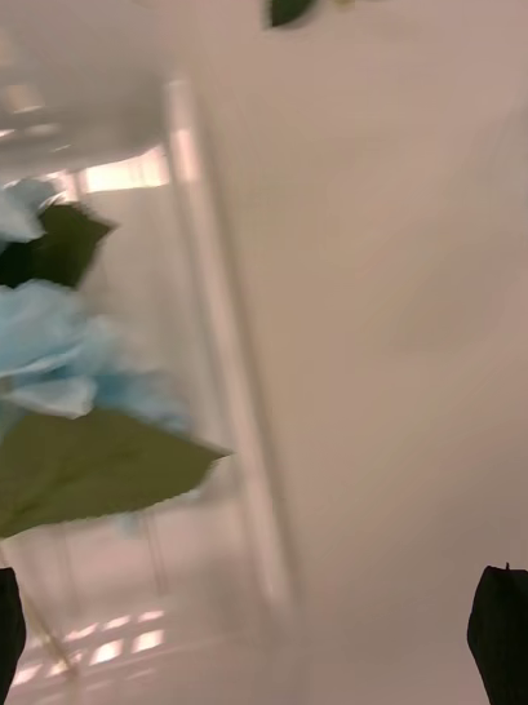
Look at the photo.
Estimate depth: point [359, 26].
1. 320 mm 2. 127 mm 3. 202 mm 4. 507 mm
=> 1. 320 mm
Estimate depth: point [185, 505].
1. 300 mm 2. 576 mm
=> 1. 300 mm
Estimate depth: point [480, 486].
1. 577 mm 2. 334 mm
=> 2. 334 mm
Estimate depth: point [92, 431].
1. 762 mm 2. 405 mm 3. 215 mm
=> 3. 215 mm
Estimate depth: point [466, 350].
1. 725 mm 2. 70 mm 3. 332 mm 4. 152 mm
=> 3. 332 mm
